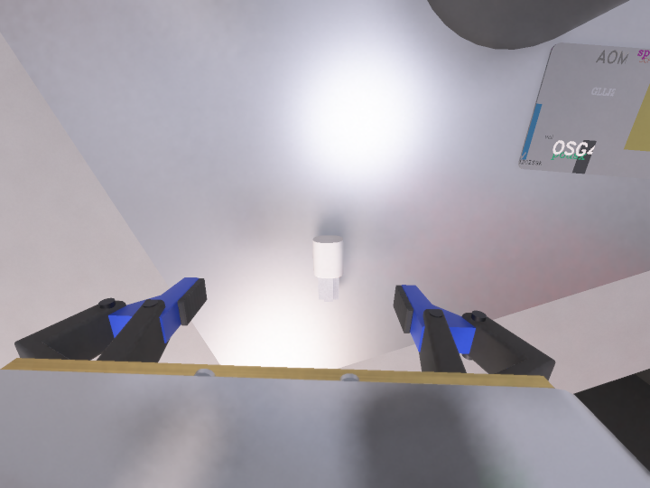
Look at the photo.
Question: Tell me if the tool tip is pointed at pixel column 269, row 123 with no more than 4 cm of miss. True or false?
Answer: false

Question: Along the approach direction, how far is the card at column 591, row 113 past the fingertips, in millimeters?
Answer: approx. 36 mm

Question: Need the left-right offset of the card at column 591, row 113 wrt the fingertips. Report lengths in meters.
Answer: 0.136 m to the right

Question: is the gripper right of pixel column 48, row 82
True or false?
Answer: true

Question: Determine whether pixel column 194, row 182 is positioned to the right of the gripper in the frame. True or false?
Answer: false

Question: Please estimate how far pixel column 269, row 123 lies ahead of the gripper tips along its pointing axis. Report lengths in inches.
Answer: approx. 1.6 in

